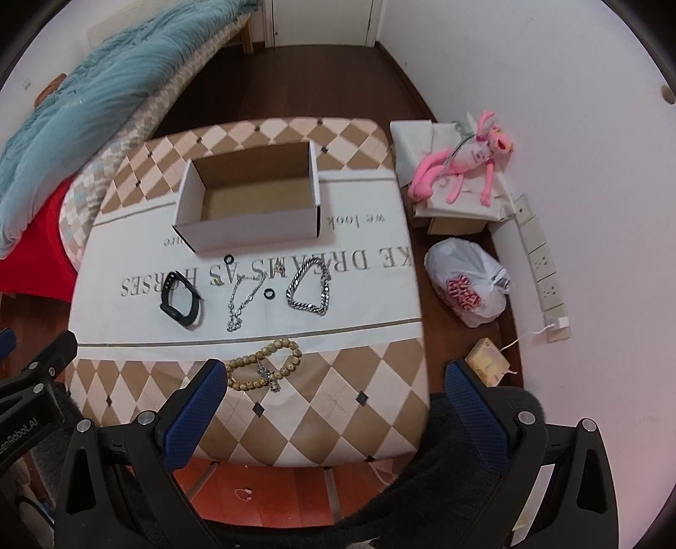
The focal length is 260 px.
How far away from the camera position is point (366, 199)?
375mm

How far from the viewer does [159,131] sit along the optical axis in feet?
3.35

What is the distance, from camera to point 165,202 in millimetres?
352

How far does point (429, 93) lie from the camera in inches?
40.63

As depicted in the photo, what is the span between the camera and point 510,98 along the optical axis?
20.50 inches

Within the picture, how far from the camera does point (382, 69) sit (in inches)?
53.78

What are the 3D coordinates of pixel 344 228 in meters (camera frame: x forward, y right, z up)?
(0.354, 0.012, 0.081)

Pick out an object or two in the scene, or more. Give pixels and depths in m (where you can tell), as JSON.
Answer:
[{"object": "thin silver necklace", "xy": [241, 302]}, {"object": "wooden bead bracelet", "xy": [266, 365]}, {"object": "black wristband", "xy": [181, 301], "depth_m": 0.303}, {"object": "pink plush toy", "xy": [469, 158], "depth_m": 0.684}, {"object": "open white cardboard box", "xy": [249, 211]}, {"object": "white plastic bag", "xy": [467, 283], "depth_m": 0.644}]

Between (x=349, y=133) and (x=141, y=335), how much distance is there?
1.578 feet

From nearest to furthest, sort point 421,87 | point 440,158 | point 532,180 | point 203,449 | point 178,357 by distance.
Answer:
1. point 203,449
2. point 178,357
3. point 532,180
4. point 440,158
5. point 421,87

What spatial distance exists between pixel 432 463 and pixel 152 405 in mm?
352

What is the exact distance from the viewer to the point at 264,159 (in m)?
0.34

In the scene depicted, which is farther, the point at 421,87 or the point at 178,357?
the point at 421,87

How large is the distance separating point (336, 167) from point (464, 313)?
0.56m

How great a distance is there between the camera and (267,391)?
0.28 metres

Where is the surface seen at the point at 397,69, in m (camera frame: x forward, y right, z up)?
(1.305, 0.427, 1.523)

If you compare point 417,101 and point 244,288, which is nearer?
point 244,288

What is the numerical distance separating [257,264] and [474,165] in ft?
2.49
